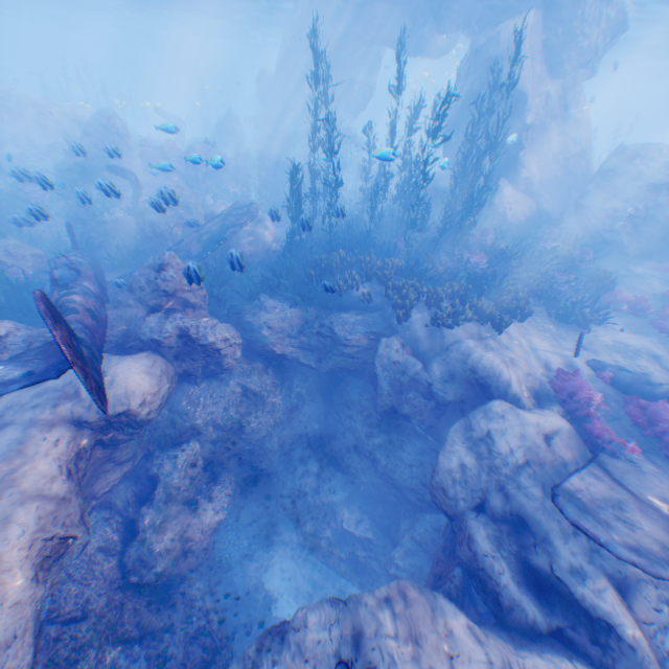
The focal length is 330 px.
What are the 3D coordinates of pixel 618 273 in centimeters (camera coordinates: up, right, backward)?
(283, 1312, -1546)

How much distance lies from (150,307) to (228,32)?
2089 inches

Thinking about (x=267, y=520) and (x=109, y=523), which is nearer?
(x=109, y=523)

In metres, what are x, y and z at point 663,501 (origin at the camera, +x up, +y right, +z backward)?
(-3.10, 6.11, -6.21)

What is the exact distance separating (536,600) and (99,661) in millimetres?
8052

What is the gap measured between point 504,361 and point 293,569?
15241 millimetres

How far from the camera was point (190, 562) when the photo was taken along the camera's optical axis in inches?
352

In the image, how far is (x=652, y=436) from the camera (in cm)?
819

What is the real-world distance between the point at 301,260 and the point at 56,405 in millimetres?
9529

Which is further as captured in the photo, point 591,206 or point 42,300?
point 591,206

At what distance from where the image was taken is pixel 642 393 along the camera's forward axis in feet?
29.9

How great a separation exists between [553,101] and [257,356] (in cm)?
2227

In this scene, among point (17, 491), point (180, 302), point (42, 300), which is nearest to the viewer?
point (42, 300)

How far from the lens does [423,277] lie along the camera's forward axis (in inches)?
485

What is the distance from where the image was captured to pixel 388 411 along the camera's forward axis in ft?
35.7

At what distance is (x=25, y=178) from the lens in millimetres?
11625

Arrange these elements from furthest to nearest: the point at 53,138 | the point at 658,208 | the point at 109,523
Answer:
the point at 53,138 → the point at 658,208 → the point at 109,523

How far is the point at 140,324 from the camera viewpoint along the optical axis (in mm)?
8781

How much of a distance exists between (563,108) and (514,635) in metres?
25.7

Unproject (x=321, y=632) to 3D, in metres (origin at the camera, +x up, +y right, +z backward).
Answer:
(-4.73, -0.21, -5.30)

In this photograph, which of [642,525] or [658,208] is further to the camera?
[658,208]

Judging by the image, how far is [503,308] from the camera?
12.0 m

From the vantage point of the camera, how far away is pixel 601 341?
465 inches
